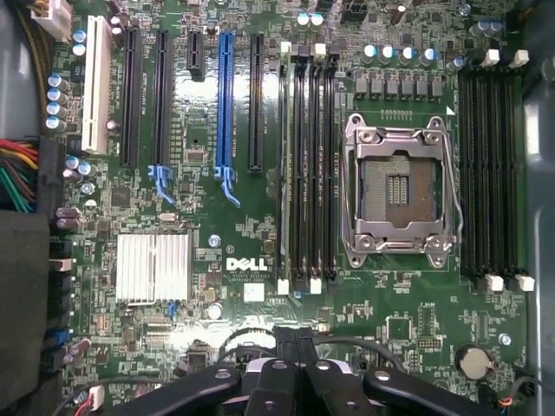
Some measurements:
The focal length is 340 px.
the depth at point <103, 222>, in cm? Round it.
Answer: 22
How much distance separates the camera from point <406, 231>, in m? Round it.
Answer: 0.22
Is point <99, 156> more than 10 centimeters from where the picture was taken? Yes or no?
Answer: Yes
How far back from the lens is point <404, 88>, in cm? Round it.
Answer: 23
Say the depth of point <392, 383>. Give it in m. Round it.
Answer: 0.09
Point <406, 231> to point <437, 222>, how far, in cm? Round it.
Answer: 2
